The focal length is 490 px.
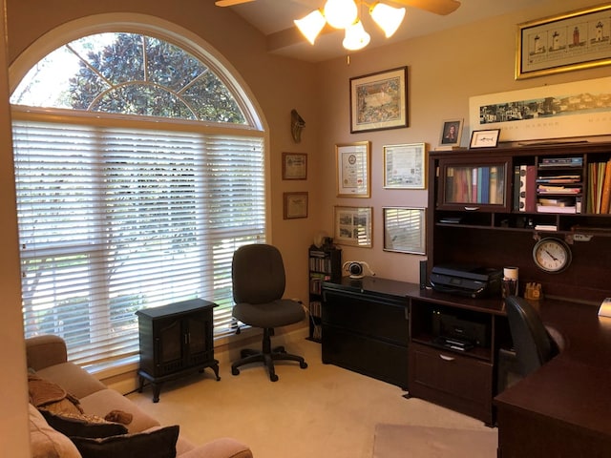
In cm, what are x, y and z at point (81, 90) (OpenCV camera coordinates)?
(-153, -95, 335)

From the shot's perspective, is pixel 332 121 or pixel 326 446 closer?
pixel 326 446

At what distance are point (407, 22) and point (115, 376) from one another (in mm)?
3370

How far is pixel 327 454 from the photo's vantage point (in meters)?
2.80

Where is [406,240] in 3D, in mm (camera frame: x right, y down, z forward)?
(855, 101, 4160)

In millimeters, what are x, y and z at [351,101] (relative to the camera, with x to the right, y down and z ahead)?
(424, -1168, 4492)

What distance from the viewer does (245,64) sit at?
4.20 meters

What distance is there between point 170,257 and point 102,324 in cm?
69

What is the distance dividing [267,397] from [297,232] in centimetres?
169

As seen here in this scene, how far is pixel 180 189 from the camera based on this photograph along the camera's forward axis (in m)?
3.86

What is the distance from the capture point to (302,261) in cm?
477

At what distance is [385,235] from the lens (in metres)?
4.32

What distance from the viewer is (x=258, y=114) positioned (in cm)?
433

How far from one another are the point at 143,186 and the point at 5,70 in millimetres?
2896

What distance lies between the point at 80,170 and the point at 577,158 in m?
3.13

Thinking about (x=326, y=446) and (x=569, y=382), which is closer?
(x=569, y=382)

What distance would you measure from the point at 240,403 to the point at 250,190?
71.6 inches

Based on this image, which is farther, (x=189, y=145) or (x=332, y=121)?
(x=332, y=121)

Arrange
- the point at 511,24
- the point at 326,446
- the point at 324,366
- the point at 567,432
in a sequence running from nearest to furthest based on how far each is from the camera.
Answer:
the point at 567,432, the point at 326,446, the point at 511,24, the point at 324,366

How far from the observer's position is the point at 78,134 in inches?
129

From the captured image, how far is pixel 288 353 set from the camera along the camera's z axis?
4.37 metres

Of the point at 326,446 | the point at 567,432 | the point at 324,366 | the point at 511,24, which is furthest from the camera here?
the point at 324,366

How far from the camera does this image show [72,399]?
2.28 metres
